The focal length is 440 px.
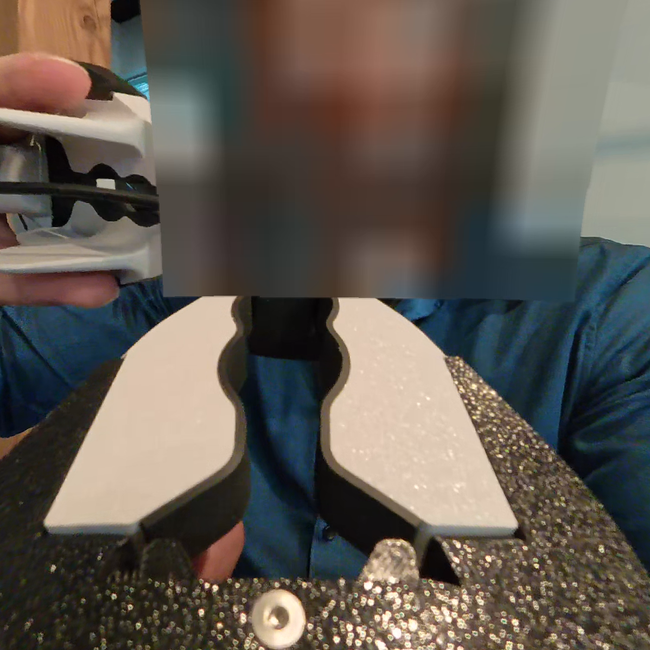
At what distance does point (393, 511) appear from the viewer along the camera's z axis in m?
0.07

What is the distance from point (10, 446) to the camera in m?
0.72

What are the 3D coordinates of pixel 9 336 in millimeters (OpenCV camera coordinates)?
(-271, 10, 346)

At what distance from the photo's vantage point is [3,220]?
15.3cm

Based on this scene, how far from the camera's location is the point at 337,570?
362 millimetres

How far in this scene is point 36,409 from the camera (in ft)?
1.20

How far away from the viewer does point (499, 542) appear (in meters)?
0.06

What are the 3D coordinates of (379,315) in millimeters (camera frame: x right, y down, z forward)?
(12, -3, 110)

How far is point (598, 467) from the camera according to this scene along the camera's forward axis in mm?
313

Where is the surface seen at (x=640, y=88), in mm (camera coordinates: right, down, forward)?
(1361, -1044, 2049)

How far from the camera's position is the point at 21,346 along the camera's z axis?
1.147ft

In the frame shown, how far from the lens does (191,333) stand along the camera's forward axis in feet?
0.32
